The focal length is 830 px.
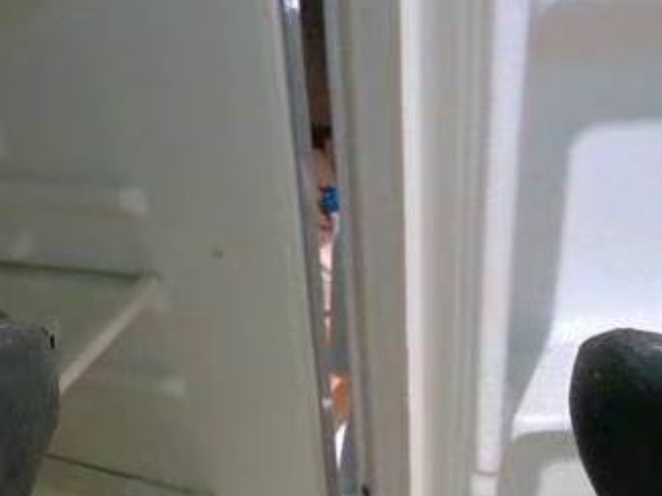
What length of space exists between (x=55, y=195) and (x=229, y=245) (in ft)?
0.352

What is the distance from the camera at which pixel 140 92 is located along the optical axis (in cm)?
42.0

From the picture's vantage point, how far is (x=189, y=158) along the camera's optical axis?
0.434 m

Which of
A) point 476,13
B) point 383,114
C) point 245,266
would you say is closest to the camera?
point 476,13

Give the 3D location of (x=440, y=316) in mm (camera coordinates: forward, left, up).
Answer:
(392, -51, -33)

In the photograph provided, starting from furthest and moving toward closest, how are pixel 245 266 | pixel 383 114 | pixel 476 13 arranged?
pixel 245 266, pixel 383 114, pixel 476 13

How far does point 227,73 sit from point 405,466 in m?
0.248

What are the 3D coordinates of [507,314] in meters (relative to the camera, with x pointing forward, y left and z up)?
(0.343, -0.072, -0.028)

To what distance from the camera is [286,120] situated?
409 millimetres

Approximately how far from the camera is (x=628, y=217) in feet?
1.353

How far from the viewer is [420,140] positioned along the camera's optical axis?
1.208 feet

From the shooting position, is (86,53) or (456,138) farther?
(86,53)

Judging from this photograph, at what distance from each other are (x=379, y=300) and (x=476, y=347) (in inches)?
3.51

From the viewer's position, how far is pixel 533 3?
0.941 feet

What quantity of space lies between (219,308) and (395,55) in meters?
0.192

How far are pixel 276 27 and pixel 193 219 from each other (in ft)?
0.395

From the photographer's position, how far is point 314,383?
49.4cm

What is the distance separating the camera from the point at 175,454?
1.822 ft

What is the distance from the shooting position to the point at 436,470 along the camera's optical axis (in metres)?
0.452

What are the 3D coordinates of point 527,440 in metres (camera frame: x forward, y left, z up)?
(0.402, -0.095, -0.094)

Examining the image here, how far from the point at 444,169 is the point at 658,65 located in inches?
4.22

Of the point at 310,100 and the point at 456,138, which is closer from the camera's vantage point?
the point at 456,138

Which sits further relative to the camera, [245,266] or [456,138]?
[245,266]
